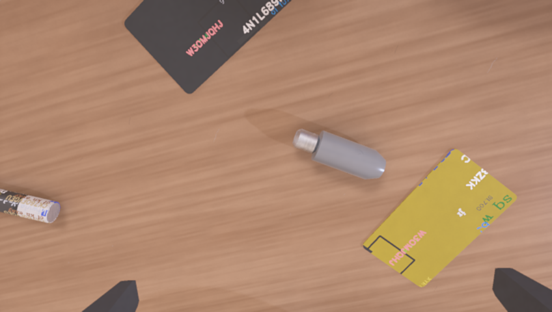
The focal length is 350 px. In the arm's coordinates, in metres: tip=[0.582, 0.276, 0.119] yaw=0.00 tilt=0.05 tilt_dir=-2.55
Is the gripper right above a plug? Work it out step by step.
Plug: pixel (341, 153)
Going straight down, the gripper lands at: (304, 161)
Offset right in the picture ~ 0.021 m
Offset up in the picture ~ 0.010 m
Picture right, in the arm's axes = (cos(yaw), sin(yaw)) = (cos(0.00), sin(0.00)) = (1.000, 0.000)
Picture up, in the arm's axes = (-sin(yaw), cos(yaw)) = (0.000, 1.000)
Move = offset right * picture right + offset up * picture up = 0.021 * (1.000, 0.000) + 0.010 * (0.000, 1.000) = (0.021, 0.010) m
New position = tip + move = (0.582, 0.276) + (0.021, 0.010) = (0.603, 0.286) m
Distance to move = sqrt(0.021**2 + 0.010**2) = 0.023 m
Lined up (within 0.02 m)? 0.023 >= 0.02, so no
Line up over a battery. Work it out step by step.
Battery: pixel (28, 206)
Going straight down, the gripper lands at: (304, 161)
Offset right in the picture ~ -0.175 m
Offset up in the picture ~ -0.022 m
Picture right, in the arm's axes = (cos(yaw), sin(yaw)) = (cos(0.00), sin(0.00)) = (1.000, 0.000)
Picture up, in the arm's axes = (-sin(yaw), cos(yaw)) = (0.000, 1.000)
Move = offset right * picture right + offset up * picture up = -0.175 * (1.000, 0.000) + (-0.022) * (0.000, 1.000) = (-0.175, -0.022) m
New position = tip + move = (0.582, 0.276) + (-0.175, -0.022) = (0.407, 0.254) m
Distance to move = sqrt((-0.175)**2 + (-0.022)**2) = 0.176 m
Lined up before the move (within 0.02 m)? 0.176 >= 0.02, so no
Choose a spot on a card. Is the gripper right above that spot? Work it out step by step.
Card: pixel (439, 218)
Going straight down, the gripper lands at: (304, 161)
Offset right in the picture ~ 0.086 m
Offset up in the picture ~ -0.041 m
Picture right, in the arm's axes = (cos(yaw), sin(yaw)) = (cos(0.00), sin(0.00)) = (1.000, 0.000)
Picture up, in the arm's axes = (-sin(yaw), cos(yaw)) = (0.000, 1.000)
Move = offset right * picture right + offset up * picture up = 0.086 * (1.000, 0.000) + (-0.041) * (0.000, 1.000) = (0.086, -0.041) m
New position = tip + move = (0.582, 0.276) + (0.086, -0.041) = (0.668, 0.235) m
Distance to move = sqrt(0.086**2 + (-0.041)**2) = 0.095 m
Lined up (within 0.02 m)? 0.095 >= 0.02, so no
